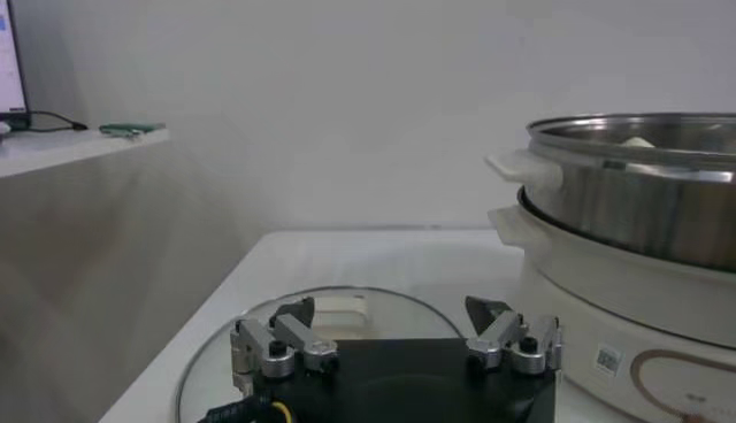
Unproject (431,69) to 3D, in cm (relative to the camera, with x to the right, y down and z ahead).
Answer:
(10.0, -24.1, 62.5)

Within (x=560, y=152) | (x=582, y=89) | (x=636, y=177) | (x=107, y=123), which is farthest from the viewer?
(x=107, y=123)

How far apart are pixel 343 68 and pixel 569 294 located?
494 mm

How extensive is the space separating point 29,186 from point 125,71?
0.325 m

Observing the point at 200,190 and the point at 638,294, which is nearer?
the point at 638,294

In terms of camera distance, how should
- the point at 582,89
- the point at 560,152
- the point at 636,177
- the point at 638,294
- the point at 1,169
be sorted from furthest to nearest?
the point at 582,89, the point at 1,169, the point at 560,152, the point at 638,294, the point at 636,177

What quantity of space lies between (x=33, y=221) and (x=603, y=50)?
3.641ft

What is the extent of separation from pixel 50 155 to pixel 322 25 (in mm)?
420

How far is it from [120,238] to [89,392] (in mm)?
446

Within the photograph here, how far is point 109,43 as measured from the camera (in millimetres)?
645

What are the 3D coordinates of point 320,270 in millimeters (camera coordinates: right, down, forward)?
(-78, 84, 572)

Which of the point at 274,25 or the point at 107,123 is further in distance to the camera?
the point at 107,123

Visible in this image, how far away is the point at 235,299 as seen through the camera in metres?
0.504

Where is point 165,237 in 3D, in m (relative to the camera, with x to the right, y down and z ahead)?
(-0.419, 0.045, 0.761)

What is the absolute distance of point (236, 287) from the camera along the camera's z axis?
21.00 inches

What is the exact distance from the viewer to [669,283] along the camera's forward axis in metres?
0.253

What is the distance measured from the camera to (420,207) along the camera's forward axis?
0.705 m

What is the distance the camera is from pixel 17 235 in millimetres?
779

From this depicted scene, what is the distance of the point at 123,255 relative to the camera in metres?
0.781

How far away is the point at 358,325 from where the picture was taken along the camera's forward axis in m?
0.360

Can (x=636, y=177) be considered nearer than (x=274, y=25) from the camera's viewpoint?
Yes

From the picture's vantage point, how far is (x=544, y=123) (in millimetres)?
417

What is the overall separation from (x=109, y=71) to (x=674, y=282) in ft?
2.747
